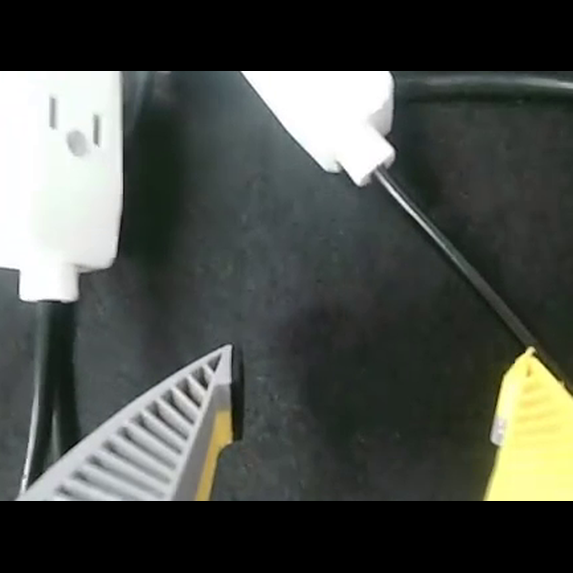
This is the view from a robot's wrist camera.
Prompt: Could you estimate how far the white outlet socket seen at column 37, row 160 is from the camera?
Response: 11.6 cm from the camera.

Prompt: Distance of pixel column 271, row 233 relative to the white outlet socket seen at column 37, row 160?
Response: That's roughly 5.2 cm.

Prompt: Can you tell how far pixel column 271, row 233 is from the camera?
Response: 13.9 cm.

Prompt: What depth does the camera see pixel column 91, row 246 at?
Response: Close to 12.5 cm.

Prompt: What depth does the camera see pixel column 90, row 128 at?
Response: The camera is 12.6 cm from pixel column 90, row 128.

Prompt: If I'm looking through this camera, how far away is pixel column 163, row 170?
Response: 14.6 cm.

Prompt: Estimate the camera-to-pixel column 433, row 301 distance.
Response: That's 12.9 cm.

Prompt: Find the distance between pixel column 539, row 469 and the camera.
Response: 9.3 cm, roughly.

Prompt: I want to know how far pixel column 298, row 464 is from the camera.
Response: Close to 13.6 cm.

